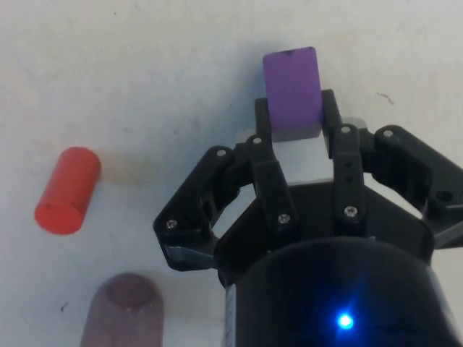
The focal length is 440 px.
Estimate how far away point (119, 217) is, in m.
0.366
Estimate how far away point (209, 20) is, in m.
0.275
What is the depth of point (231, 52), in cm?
28.8
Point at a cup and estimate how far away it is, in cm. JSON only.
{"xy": [121, 313], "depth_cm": 38.2}
